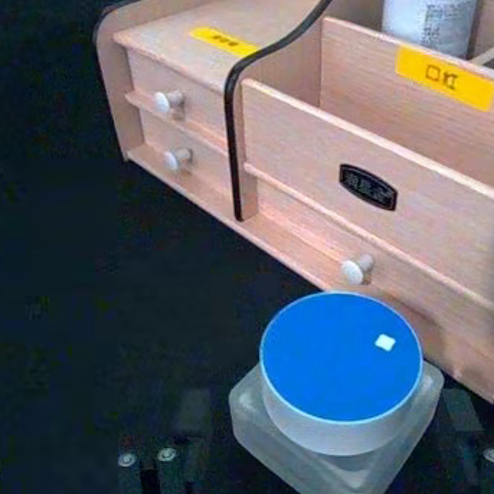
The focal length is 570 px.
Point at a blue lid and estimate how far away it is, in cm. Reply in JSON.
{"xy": [339, 350], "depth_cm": 18.8}
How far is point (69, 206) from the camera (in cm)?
33.8
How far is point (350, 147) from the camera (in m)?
0.23
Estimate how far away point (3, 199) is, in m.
0.34
